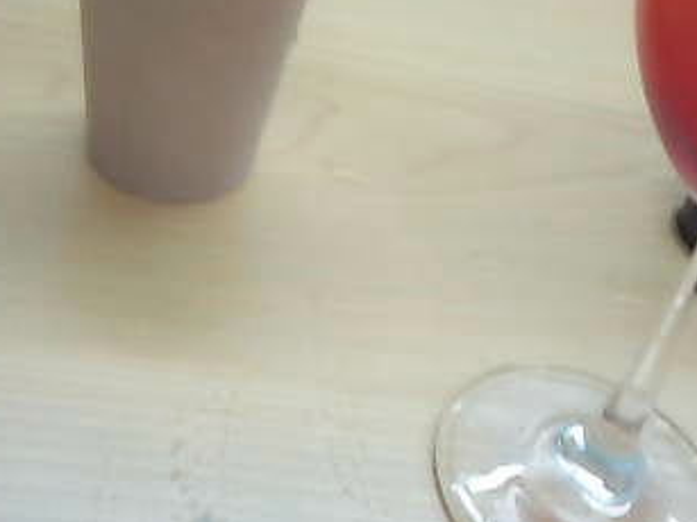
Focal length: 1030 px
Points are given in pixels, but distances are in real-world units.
How far is the point at column 666, row 184 to the point at column 402, row 361?
=> approximately 0.144 metres
Guess how far the point at column 155, row 100 is from the lens.
=> approximately 0.278 metres
What's the camera's distance to the point at column 271, row 377?
=> approximately 0.267 metres
I'm trying to figure out if the point at column 402, row 361 or the point at column 194, row 480 is closer to the camera. Which?
=> the point at column 194, row 480
Where along the depth axis is the point at column 455, row 169, counting from the camera?
=> approximately 0.351 metres
Check if the point at column 666, row 184 is closer to camera than the point at column 253, row 507.
=> no
